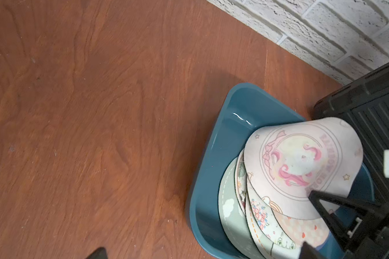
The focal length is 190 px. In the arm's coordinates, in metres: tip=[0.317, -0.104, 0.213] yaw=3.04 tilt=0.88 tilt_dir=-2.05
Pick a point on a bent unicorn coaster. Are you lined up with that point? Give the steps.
Bent unicorn coaster: at (301, 161)
Going straight down, the gripper lands at: (146, 226)
Error right in the picture ~ 0.223 m
Error up in the picture ~ 0.089 m
Picture right, in the arm's axes = (cos(yaw), sin(yaw)) = (cos(3.04), sin(3.04)) = (-0.995, 0.101)
Picture up, in the arm's axes = (-sin(yaw), cos(yaw)) = (-0.101, -0.995)
Move = error right * picture right + error up * picture up = 0.223 * (-0.995, 0.101) + 0.089 * (-0.101, -0.995) = (-0.231, -0.066) m
Target = tip + move = (0.317, -0.104) + (-0.231, -0.066) = (0.086, -0.170) m
Distance to move = sqrt((-0.231)**2 + (-0.066)**2) = 0.240 m
Lined up (within 0.02 m)? 0.240 >= 0.02, so no
